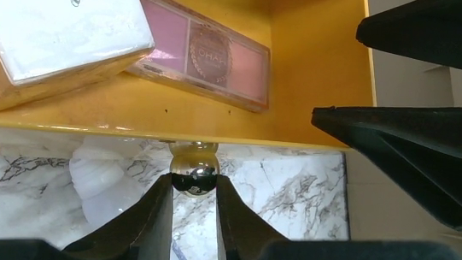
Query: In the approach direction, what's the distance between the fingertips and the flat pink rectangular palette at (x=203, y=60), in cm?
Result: About 8.4cm along the axis.
